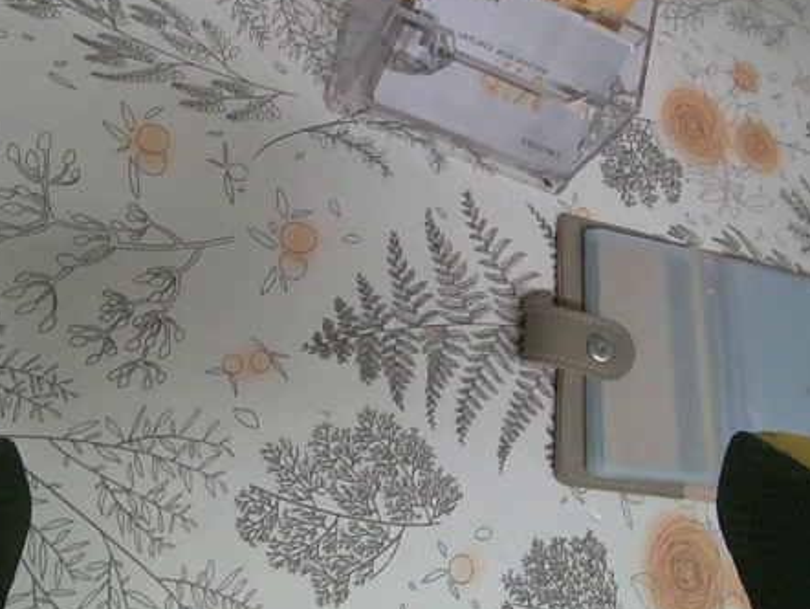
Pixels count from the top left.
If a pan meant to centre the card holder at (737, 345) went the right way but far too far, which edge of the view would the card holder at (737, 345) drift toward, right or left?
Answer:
left
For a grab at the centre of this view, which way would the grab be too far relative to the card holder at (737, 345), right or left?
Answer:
left
